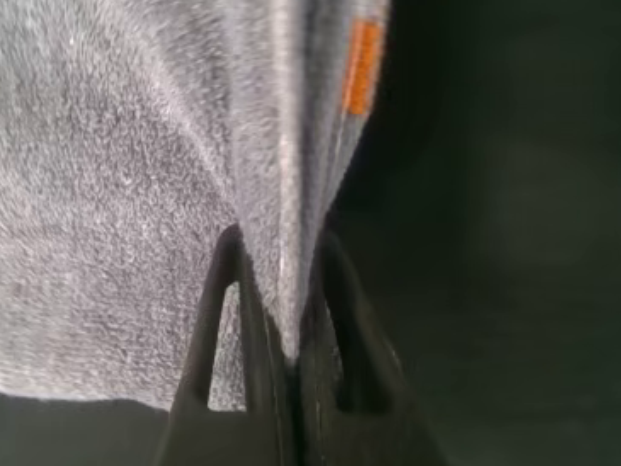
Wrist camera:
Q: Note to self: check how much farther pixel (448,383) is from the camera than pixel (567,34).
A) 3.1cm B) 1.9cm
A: A
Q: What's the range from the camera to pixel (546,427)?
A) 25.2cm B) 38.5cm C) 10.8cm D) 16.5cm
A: D
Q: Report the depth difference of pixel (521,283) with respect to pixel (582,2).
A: 2.2cm.
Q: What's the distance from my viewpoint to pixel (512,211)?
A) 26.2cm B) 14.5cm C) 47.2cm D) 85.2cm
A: B
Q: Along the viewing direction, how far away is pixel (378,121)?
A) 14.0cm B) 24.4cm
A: A
